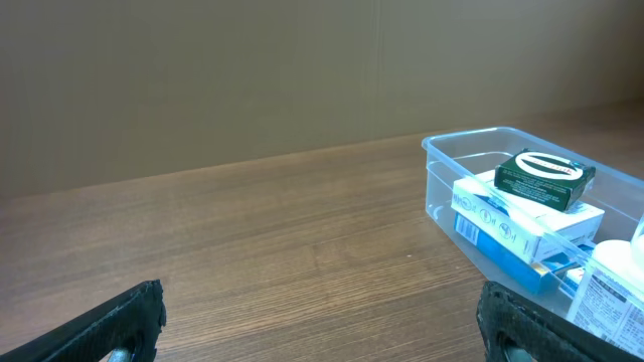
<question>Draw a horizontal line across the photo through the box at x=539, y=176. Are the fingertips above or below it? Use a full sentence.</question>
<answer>The fingertips appear below the box at x=539, y=176 in the photo.</answer>
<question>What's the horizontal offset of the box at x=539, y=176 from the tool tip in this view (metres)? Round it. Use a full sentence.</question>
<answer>To line the gripper up with the box at x=539, y=176, it needs to move 0.20 m to the right.</answer>
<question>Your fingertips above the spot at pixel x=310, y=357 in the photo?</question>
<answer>Yes.</answer>
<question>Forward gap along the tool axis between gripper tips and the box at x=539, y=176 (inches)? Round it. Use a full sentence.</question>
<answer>The forward offset of the box at x=539, y=176 from the gripper's fingertips along the gripper's axis is 8 in.</answer>
